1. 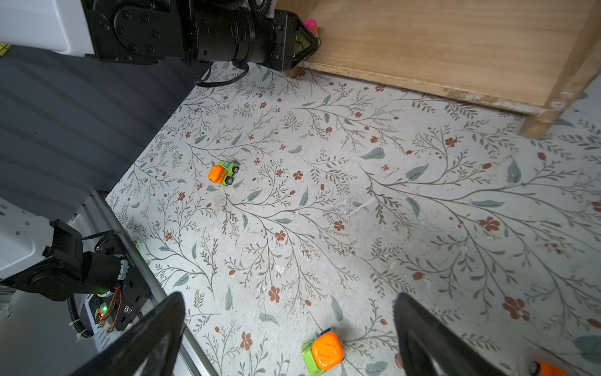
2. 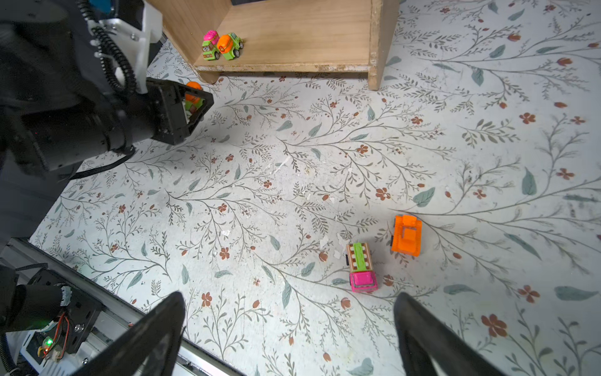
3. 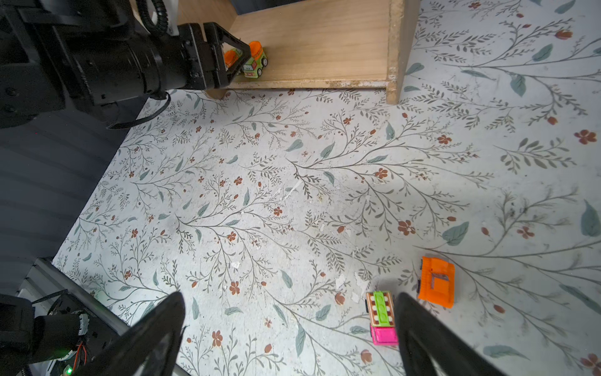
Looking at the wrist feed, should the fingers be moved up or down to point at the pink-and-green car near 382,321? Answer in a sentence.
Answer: Camera frame says down.
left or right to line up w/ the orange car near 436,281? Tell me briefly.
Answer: Should be right.
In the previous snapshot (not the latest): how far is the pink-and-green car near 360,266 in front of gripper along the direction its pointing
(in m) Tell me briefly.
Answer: 0.108 m in the pointing direction.
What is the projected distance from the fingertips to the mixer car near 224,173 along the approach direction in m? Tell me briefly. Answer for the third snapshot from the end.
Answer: The mixer car near 224,173: 0.290 m.
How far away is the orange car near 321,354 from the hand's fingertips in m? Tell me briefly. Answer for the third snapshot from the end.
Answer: 0.163 m, roughly.
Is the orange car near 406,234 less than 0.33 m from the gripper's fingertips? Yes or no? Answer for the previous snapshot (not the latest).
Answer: Yes
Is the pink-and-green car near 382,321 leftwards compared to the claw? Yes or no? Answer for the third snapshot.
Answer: No
